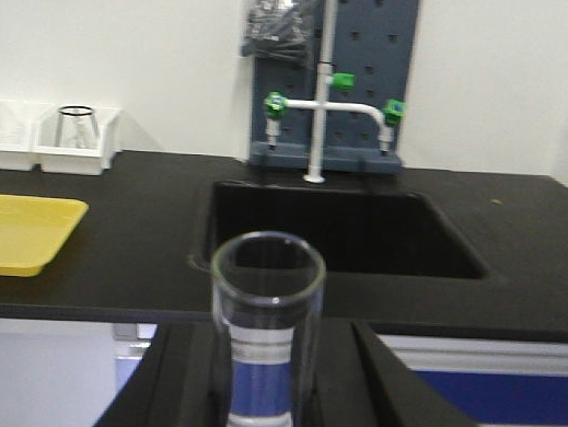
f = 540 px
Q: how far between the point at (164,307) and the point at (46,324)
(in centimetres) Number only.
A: 16.9
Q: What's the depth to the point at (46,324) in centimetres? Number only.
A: 76.0
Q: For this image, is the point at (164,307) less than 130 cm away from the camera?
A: yes
